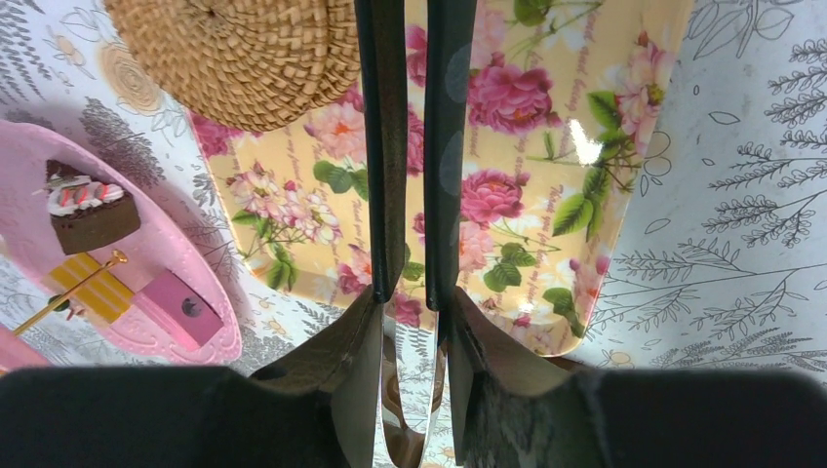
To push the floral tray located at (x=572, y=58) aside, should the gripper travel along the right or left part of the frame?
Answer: right
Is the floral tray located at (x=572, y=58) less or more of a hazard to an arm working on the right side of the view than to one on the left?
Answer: more
